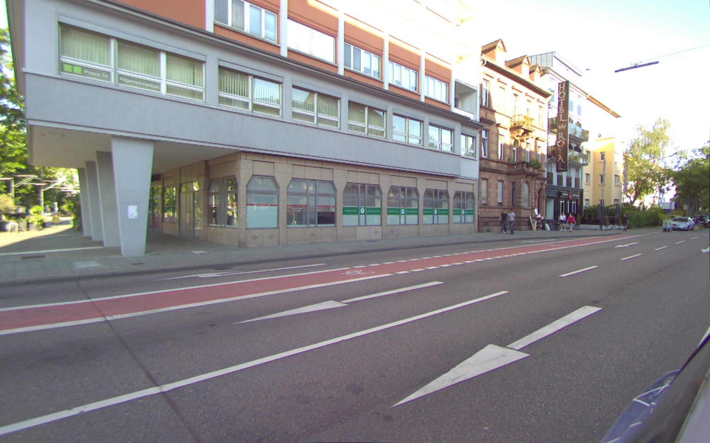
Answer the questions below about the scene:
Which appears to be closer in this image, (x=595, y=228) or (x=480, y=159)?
(x=480, y=159)

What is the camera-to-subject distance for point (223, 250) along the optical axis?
14189 millimetres

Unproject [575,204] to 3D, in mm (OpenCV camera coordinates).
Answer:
(26046, -1447, 42443)

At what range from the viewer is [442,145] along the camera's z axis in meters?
24.5

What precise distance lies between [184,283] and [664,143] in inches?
2325

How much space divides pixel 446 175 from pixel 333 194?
991cm

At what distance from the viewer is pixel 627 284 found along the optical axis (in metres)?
7.97

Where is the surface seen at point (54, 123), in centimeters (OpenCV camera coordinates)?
(-909, -277, 1127)

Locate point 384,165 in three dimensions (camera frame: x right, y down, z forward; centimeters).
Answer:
(198, -284, 2110)

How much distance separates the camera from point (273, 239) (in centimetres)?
1666

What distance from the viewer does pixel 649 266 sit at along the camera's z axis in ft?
35.1

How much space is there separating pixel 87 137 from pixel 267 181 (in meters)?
6.72

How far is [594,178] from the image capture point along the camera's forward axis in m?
46.3

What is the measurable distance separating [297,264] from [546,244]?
13412 mm

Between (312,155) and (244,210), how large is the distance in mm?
4201

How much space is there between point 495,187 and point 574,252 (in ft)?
51.7

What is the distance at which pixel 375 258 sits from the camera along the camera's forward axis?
528 inches

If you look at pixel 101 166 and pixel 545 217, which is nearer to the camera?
pixel 101 166

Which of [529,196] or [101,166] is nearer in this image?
[101,166]

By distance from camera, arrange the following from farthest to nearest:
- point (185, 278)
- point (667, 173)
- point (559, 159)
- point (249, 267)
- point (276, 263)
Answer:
point (667, 173) > point (559, 159) > point (276, 263) > point (249, 267) > point (185, 278)

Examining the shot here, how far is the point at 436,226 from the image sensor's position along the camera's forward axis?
24773 mm

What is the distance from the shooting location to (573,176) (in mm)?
41399

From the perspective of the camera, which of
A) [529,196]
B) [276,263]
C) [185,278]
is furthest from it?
[529,196]
